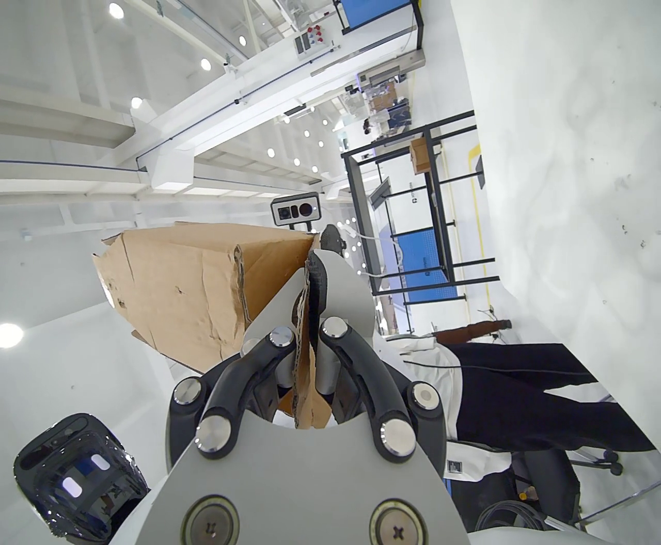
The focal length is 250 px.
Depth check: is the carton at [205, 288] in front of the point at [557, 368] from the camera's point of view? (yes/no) Yes.
